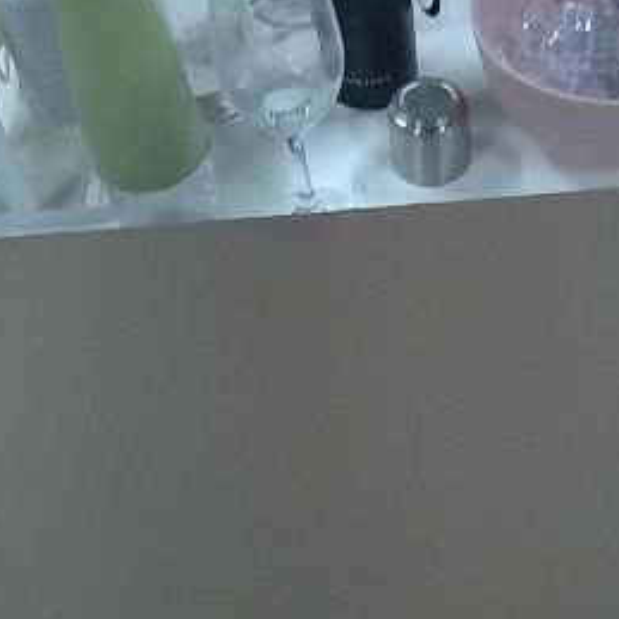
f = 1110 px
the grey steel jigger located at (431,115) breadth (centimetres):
5.4
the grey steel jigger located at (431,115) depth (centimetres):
75.0
